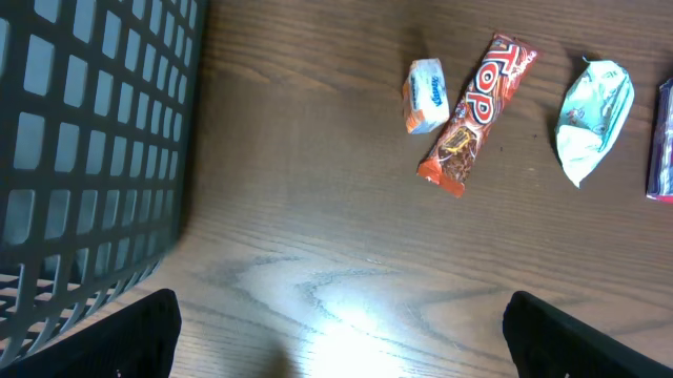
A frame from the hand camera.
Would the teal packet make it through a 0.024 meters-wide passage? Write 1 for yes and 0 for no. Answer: 0
